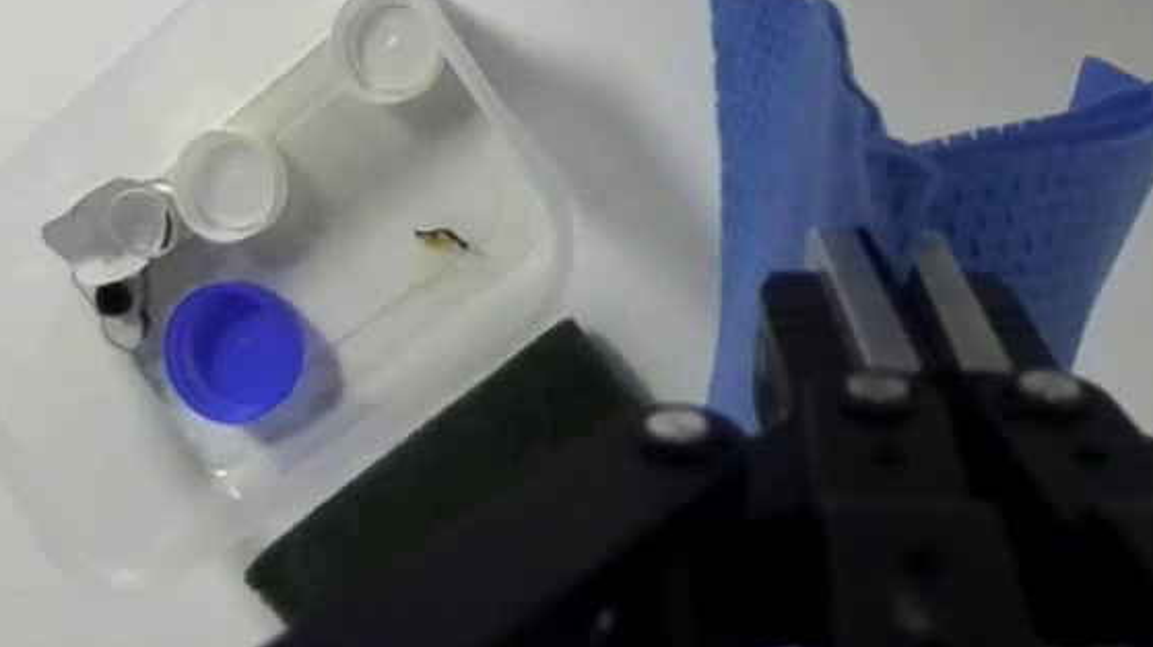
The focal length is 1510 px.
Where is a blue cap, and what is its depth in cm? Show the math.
Location: (234, 328)
Edge pixels: (234, 281), (234, 423)
Size in the image = 423 - 281 = 142 px
Actual size ≈ 4.0 cm
Distance = focal length × actual size / size in the image = 1510 × 4.0 / 142 = 42.5 cm
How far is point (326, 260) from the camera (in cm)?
41.2
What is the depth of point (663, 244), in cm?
38.7
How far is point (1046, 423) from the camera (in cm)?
12.5
